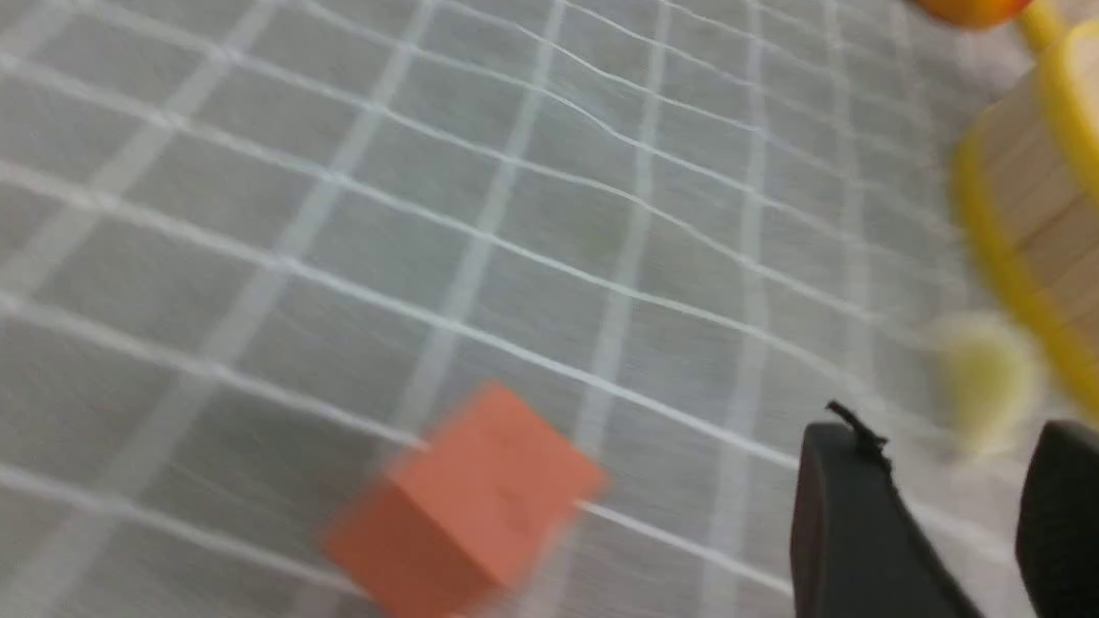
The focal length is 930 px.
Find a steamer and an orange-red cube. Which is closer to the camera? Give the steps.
Steamer: at (1077, 258), depth ≈ 35.4 cm
Orange-red cube: at (469, 498), depth ≈ 17.5 cm
Compare the depths: 17.5 < 35.4
Answer: orange-red cube
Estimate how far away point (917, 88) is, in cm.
52.8
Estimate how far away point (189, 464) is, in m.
0.189
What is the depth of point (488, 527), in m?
0.173
